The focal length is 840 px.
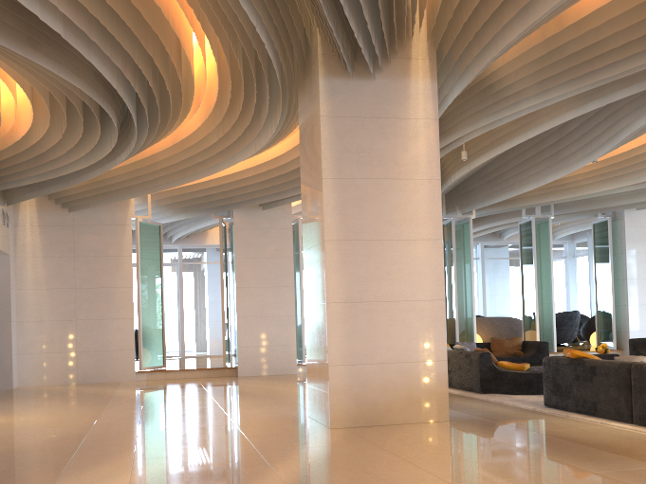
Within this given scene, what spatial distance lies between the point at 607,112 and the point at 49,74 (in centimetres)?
713

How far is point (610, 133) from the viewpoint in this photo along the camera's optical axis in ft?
39.3

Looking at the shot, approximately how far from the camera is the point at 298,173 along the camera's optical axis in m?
15.1

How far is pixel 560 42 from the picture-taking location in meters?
8.72

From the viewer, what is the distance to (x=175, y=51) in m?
9.21

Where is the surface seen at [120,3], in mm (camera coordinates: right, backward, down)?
(-1736, -7527, -2052)

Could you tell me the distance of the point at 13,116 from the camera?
39.9 ft

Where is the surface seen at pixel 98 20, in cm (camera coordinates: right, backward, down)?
(-199, -774, -196)

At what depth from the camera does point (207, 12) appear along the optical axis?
7801 mm

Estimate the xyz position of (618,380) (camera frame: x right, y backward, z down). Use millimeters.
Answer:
(2796, -7753, 1304)

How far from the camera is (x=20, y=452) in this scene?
7.45 m

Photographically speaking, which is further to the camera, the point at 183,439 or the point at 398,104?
the point at 398,104

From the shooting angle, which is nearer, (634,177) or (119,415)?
(119,415)

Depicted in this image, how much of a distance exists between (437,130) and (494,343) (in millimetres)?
7935

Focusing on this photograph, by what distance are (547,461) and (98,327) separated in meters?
13.1

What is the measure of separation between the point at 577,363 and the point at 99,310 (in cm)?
1147

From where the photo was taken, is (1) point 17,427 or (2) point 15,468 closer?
(2) point 15,468

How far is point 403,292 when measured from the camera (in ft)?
28.0

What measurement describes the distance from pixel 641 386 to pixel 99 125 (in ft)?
24.5

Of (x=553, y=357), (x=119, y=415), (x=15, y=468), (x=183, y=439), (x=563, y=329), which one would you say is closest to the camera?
(x=15, y=468)

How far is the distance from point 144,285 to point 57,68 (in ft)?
33.1

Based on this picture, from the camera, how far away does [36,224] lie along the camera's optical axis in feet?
57.1

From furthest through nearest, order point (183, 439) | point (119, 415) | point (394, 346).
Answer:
point (119, 415) > point (394, 346) > point (183, 439)
